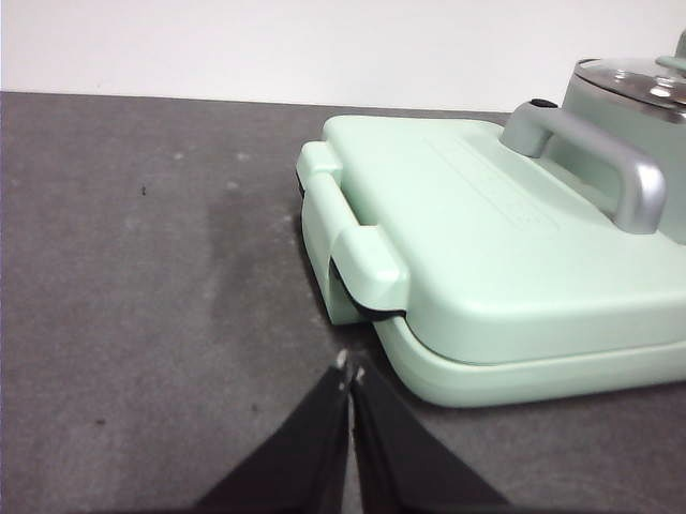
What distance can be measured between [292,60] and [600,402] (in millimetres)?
567

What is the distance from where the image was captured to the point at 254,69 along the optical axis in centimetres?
66.0

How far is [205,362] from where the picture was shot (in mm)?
276

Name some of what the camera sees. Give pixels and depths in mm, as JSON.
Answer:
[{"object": "grey table", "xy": [140, 322], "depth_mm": 295}, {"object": "griddle cover", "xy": [482, 237], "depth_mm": 254}]

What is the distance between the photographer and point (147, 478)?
0.217 metres

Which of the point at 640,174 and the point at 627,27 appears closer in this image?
the point at 640,174

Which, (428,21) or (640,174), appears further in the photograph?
(428,21)

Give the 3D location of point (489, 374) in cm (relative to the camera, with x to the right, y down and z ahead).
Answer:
(6.3, 5.4, 22.4)

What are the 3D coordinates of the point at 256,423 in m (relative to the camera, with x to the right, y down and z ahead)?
(-0.048, 0.084, 0.247)

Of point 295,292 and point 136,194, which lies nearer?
point 295,292

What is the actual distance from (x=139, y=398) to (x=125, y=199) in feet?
0.718

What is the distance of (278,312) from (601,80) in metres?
0.283

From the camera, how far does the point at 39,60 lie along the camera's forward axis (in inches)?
22.93

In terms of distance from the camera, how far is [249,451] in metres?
0.234

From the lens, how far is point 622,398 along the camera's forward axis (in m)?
0.293

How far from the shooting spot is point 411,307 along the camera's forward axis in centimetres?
23.1

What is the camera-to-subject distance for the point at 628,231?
27.6 cm

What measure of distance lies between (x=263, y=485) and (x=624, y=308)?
0.679 ft
